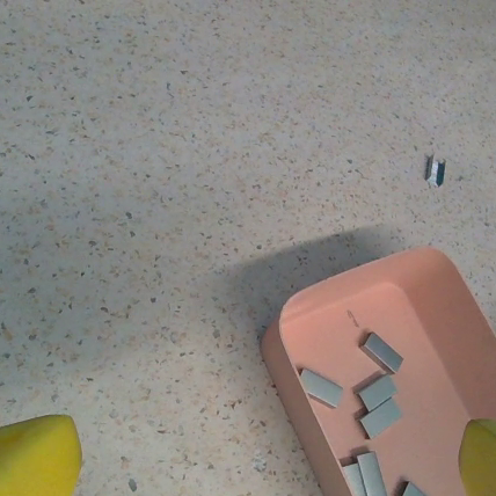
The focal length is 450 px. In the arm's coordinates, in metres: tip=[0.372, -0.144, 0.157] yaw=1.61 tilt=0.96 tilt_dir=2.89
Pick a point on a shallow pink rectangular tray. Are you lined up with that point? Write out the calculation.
Shallow pink rectangular tray: pixel (456, 377)
Spot straight below the gripper: (155, 465)
Offset right in the picture: about 0.185 m
Offset up in the picture: about 0.058 m
Picture right, in the arm's axes = (cos(yaw), sin(yaw)) = (cos(1.61), sin(1.61)) = (-0.039, 0.999)
Picture up, in the arm's axes = (-sin(yaw), cos(yaw)) = (-0.999, -0.039)
Move = offset right * picture right + offset up * picture up = 0.185 * (-0.039, 0.999) + 0.058 * (-0.999, -0.039) = (-0.065, 0.183) m
Target = tip + move = (0.372, -0.144) + (-0.065, 0.183) = (0.307, 0.039) m
Distance to move = sqrt((-0.065)^2 + 0.183^2) = 0.194 m
Lined up (within 0.02 m)? 0.194 >= 0.02, so no
